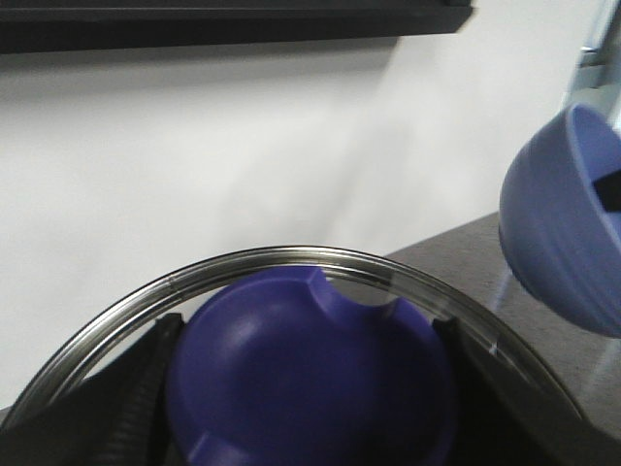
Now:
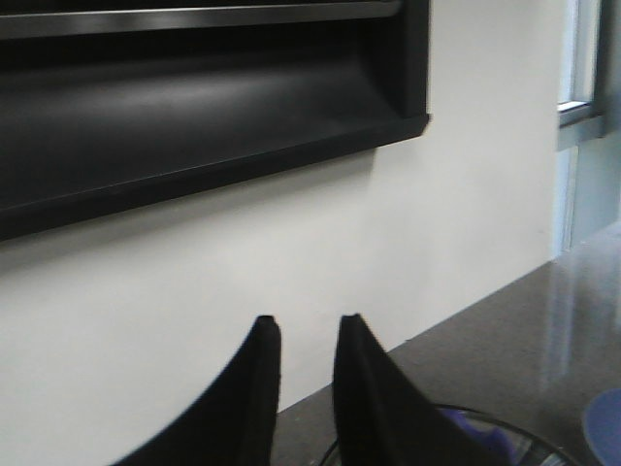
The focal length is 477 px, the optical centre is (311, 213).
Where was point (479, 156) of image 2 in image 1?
[498, 76]
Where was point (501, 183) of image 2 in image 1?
[511, 110]
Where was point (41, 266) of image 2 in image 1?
out of view
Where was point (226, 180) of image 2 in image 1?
[234, 35]
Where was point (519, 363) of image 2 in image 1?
[493, 295]
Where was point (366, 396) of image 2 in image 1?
on the gripper
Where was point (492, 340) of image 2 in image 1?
[469, 270]
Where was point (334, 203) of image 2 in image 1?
[341, 98]
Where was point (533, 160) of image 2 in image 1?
[547, 92]
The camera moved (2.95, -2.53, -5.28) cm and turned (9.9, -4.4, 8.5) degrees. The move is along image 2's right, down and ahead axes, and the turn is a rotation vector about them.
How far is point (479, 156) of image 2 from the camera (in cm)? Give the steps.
Match in image 1: (498, 76)
Lens distortion: small
Without the rotation = (498, 76) rotated by (-9.9, 4.4, -8.5) degrees = (517, 130)
Parallax in x = 517 − 479 = 38 px
Pixels from centre = 517 − 311 = 206 px
Depth = (focal length × move right − pixels from centre × move ahead) / parallax = (477 × 2.95 − 206 × (-5.28)) / 38 = (1407.15 − (-1087.68)) / 38 = 2494.83 / 38 = 65.7 cm
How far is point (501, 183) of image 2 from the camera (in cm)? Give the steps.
Match in image 1: (511, 110)
Lens distortion: small
Without the rotation = (511, 110) rotated by (-9.9, 4.4, -8.5) degrees = (538, 161)
Parallax in x = 538 − 501 = 37 px
Pixels from centre = 538 − 311 = 227 px
Depth = (focal length × move right − pixels from centre × move ahead) / parallax = (477 × 2.95 − 227 × (-5.28)) / 37 = (1407.15 − (-1198.56)) / 37 = 2605.71 / 37 = 70.4 cm
